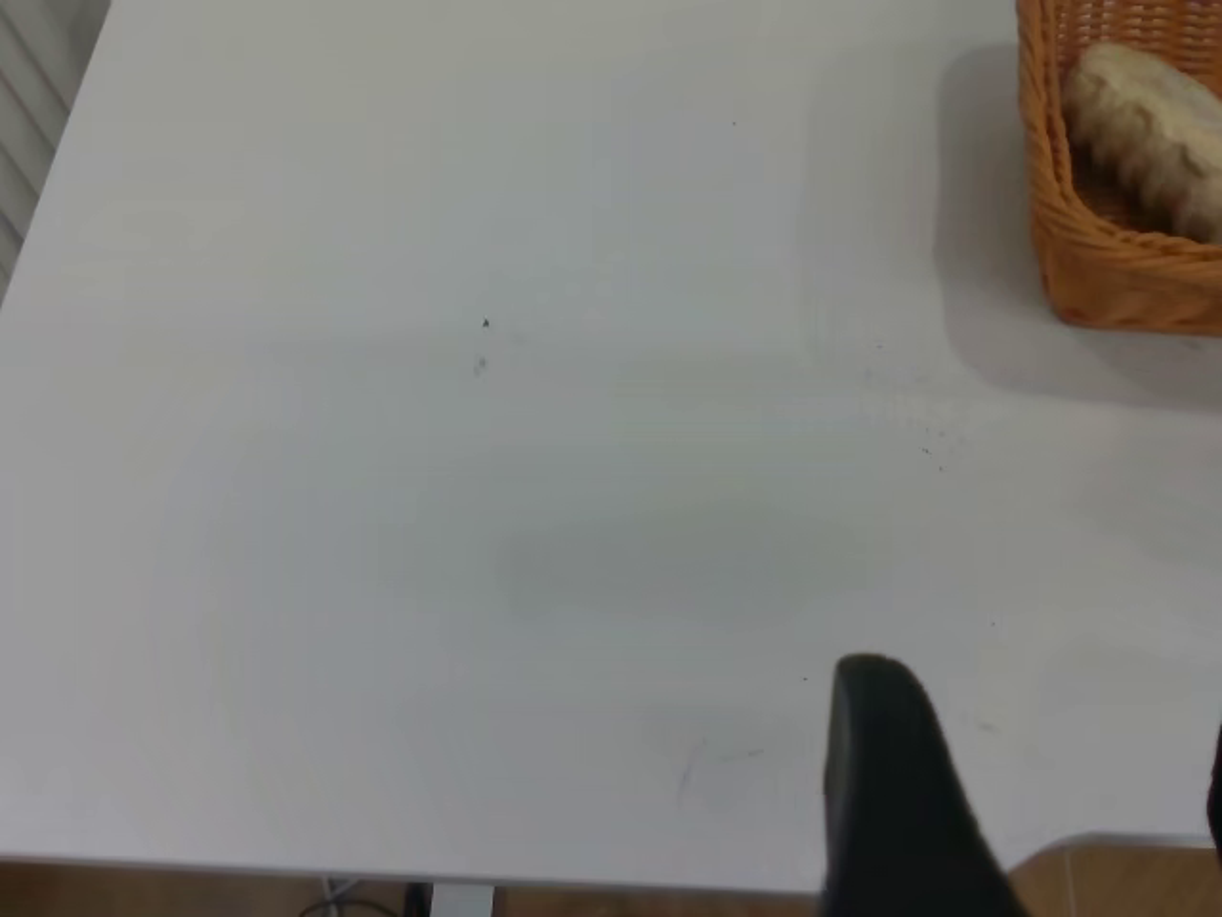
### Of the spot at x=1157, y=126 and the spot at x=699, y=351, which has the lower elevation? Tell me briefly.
Of the spot at x=1157, y=126 and the spot at x=699, y=351, the spot at x=699, y=351 is lower.

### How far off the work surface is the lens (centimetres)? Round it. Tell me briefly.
The camera is 42 cm above the work surface.

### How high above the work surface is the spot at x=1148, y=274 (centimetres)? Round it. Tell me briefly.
Relative to the work surface, the height of the spot at x=1148, y=274 is 8 cm.

